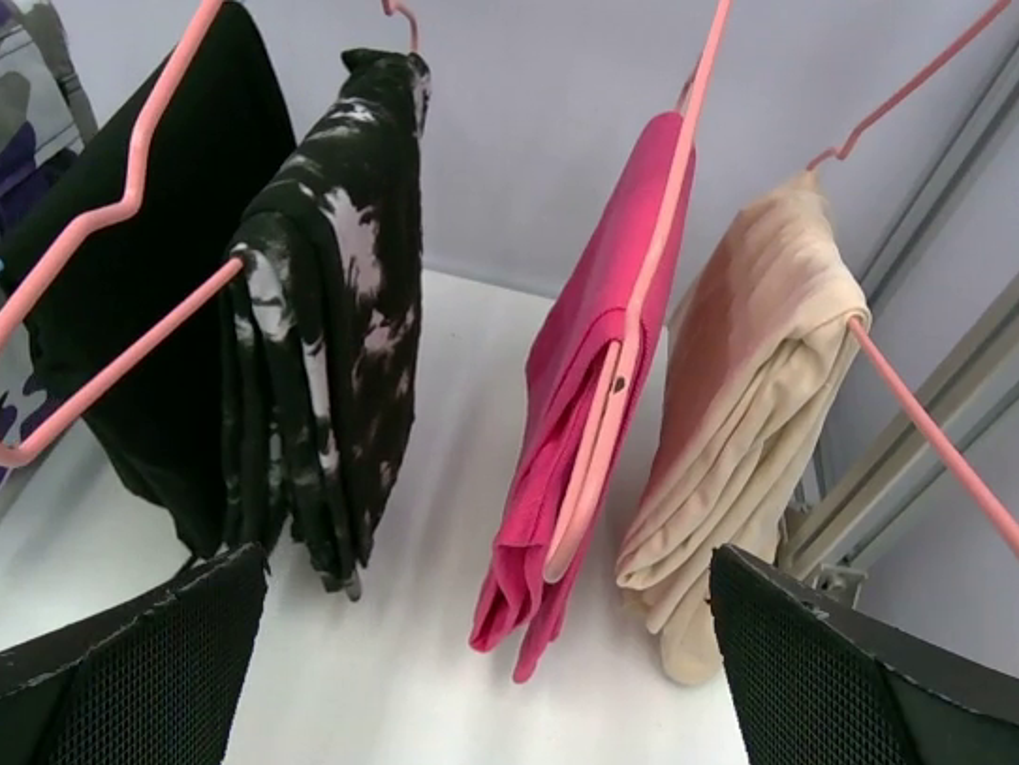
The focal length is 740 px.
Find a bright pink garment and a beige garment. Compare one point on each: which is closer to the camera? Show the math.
Bright pink garment: pixel (585, 395), depth ≈ 29.3 cm
Beige garment: pixel (745, 433), depth ≈ 33.7 cm
Compare the depths: 29.3 < 33.7
Closer: bright pink garment
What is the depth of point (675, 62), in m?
0.59
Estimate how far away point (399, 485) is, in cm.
59.2
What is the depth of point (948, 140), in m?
0.59
